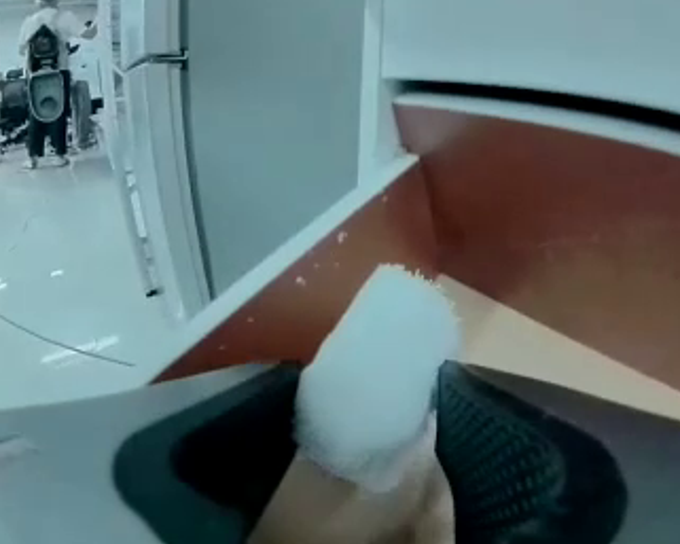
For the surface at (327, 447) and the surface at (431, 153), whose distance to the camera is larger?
the surface at (431, 153)
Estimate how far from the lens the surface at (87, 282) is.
Depth: 59.8 inches.
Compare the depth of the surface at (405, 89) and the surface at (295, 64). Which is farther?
The surface at (295, 64), it's more distant.
